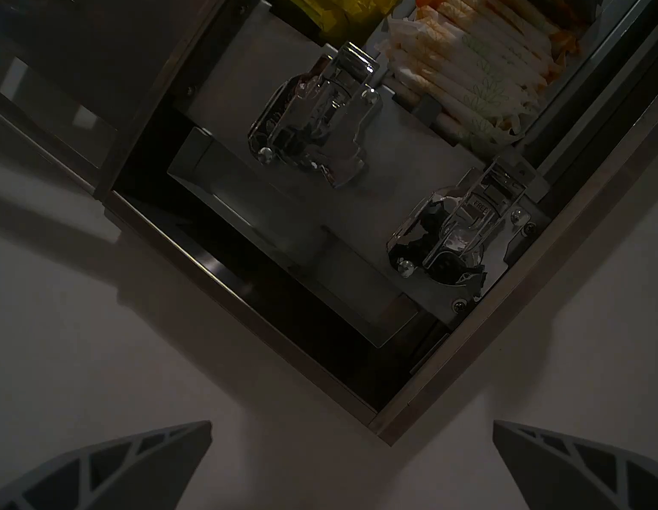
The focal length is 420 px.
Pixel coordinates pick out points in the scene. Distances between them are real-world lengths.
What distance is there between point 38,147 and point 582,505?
1.407 feet

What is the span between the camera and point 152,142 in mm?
324

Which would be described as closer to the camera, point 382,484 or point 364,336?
point 364,336

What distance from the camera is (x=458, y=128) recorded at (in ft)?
0.907

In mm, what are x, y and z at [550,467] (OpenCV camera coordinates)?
(49, 46, 80)

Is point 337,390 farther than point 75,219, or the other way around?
point 75,219

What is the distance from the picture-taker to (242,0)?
1.003ft

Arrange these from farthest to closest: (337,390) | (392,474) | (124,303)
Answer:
(124,303)
(392,474)
(337,390)

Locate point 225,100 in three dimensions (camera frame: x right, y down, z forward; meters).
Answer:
(-0.076, -0.115, 0.316)

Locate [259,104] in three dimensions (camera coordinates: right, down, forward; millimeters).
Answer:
(-50, -109, 310)

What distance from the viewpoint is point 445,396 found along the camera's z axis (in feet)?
1.086

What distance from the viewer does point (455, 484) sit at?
33.3 cm

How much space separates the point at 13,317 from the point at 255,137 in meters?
0.358

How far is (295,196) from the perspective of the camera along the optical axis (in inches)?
12.01

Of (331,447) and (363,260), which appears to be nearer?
(363,260)

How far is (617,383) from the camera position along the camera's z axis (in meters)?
0.297

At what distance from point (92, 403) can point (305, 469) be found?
0.238 m

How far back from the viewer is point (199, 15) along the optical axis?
11.87 inches

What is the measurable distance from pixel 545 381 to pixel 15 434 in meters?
0.587

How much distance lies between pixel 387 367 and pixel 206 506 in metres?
0.265

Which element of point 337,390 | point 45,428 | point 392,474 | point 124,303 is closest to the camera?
point 337,390

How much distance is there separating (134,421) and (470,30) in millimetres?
448

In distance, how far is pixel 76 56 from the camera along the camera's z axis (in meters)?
0.329
